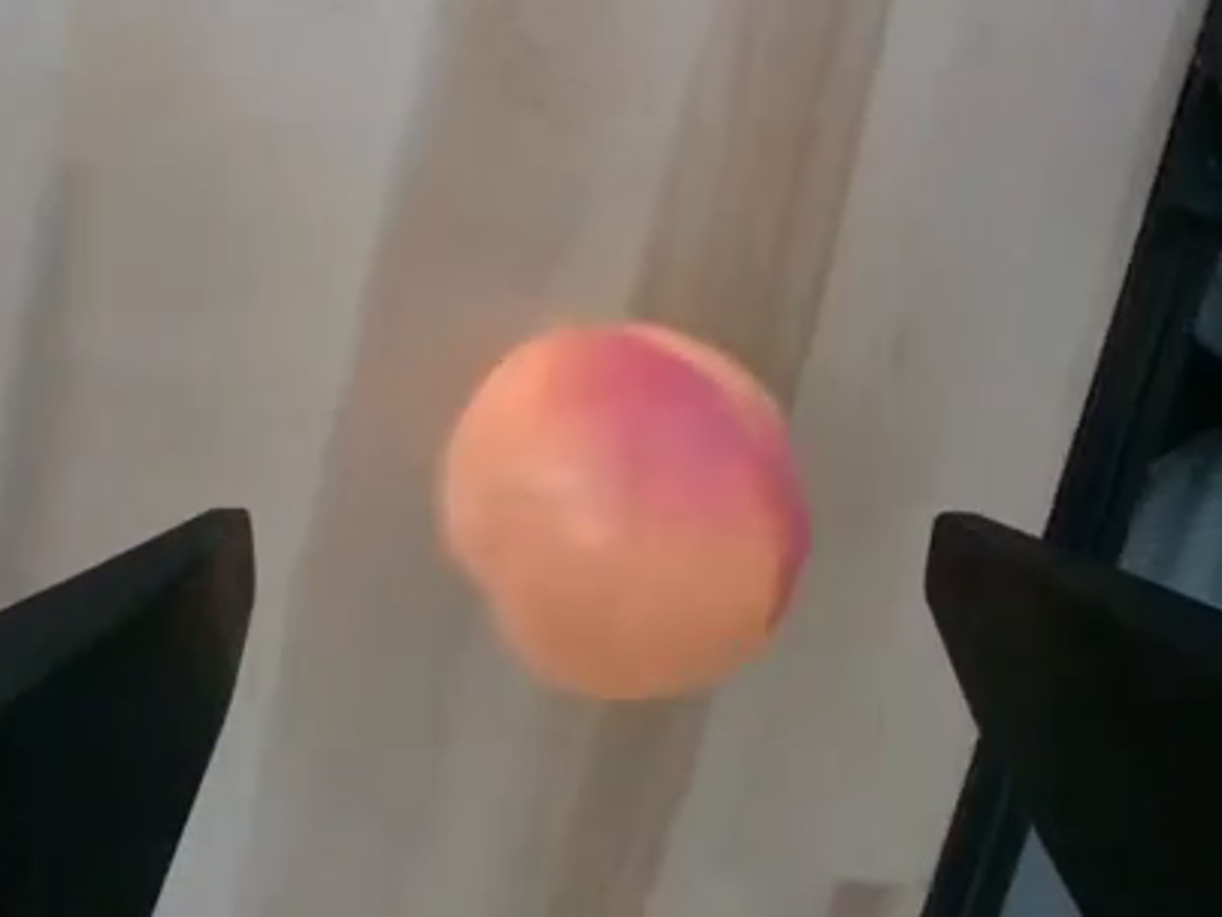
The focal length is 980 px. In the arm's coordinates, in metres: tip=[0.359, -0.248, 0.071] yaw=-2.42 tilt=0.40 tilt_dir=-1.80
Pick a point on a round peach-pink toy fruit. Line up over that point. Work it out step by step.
Round peach-pink toy fruit: at (624, 509)
Going straight down, the gripper lands at: (420, 436)
Offset right in the image ~ 0.019 m
Offset up in the image ~ -0.005 m
Image right, in the arm's axes = (cos(yaw), sin(yaw)) = (cos(-2.42), sin(-2.42)) = (-0.751, -0.661)
Image up, in the arm's axes = (-sin(yaw), cos(yaw)) = (0.661, -0.751)
Move = offset right * image right + offset up * image up = 0.019 * (-0.751, -0.661) + (-0.005) * (0.661, -0.751) = (-0.018, -0.009) m
New position = tip + move = (0.359, -0.248) + (-0.018, -0.009) = (0.341, -0.257) m
Length of the move = sqrt((-0.018)**2 + (-0.009)**2) = 0.02012 m
Lined up before moving (within 0.02 m)? 0.02012 >= 0.02, so no
